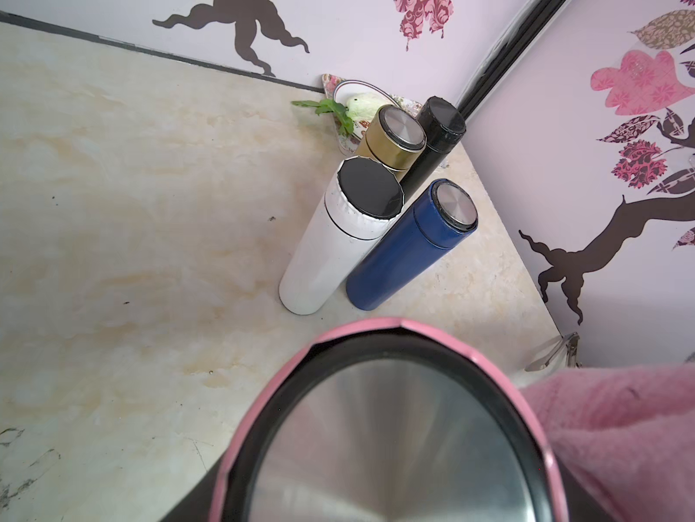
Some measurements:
<question>Measured side to side, is the dark lid @ <370, 187> larger than 3 centimeters? Yes or no?</question>
<answer>Yes.</answer>
<question>Could you estimate how far the dark lid @ <370, 187> is from the camera? Use a full sentence.</question>
<answer>The distance from the camera to the dark lid @ <370, 187> is 24.1 centimeters.</answer>
